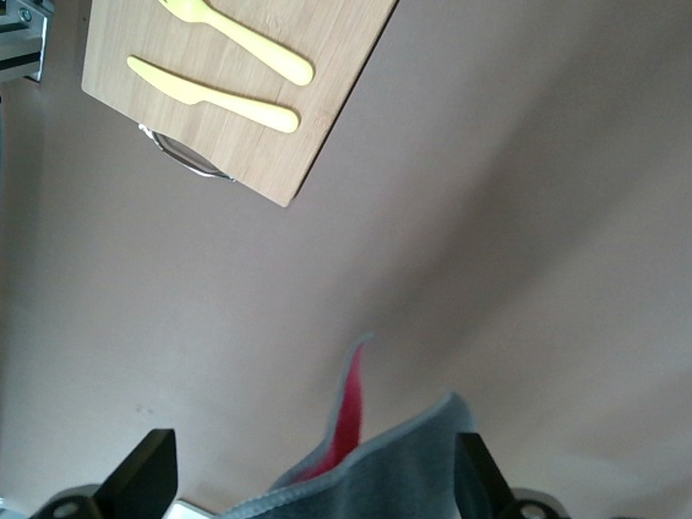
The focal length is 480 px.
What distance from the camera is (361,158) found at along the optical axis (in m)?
0.466

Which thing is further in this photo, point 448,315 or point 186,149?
point 448,315

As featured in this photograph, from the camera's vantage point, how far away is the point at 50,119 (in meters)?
0.521

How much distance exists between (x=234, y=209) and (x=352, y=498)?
1.337ft

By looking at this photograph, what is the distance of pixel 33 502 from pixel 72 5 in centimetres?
115.1

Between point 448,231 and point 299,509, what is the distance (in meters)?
0.368

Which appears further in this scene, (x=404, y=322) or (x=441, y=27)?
(x=404, y=322)

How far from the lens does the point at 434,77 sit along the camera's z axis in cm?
41.2

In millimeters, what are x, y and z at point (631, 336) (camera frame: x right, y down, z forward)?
(308, 83, 502)

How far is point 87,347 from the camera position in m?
0.730

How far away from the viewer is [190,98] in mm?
459

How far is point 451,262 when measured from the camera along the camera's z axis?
19.87 inches

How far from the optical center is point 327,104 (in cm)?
43.6

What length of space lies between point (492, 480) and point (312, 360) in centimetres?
52.8

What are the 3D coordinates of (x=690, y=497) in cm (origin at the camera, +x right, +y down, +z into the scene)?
(45.7, 31.6, 61.2)

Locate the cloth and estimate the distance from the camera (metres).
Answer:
(372,493), 0.178 metres

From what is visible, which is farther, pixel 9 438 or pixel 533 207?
pixel 9 438

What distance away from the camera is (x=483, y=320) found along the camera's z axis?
53.6cm
